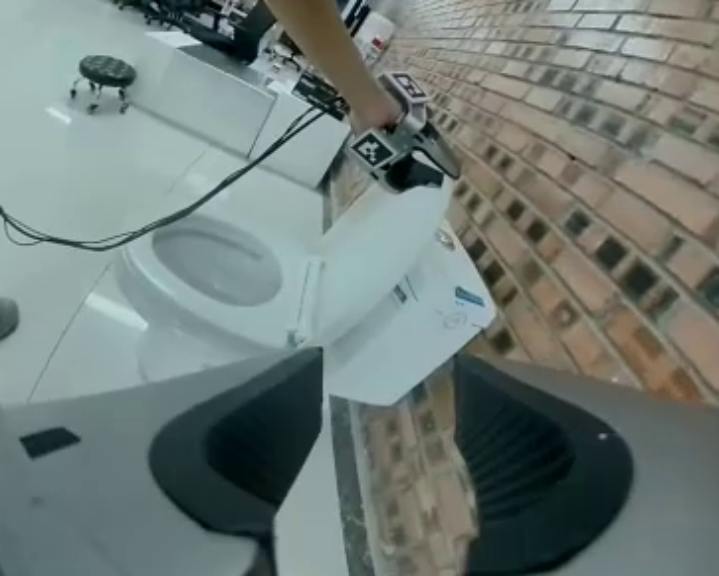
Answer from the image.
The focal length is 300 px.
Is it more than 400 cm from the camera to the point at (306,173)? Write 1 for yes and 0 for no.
0

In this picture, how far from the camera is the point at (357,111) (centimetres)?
34 cm

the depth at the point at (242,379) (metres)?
0.09 m

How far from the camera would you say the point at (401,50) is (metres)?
1.61 m

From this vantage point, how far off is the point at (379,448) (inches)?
30 in

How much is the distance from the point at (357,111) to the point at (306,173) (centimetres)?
167 cm

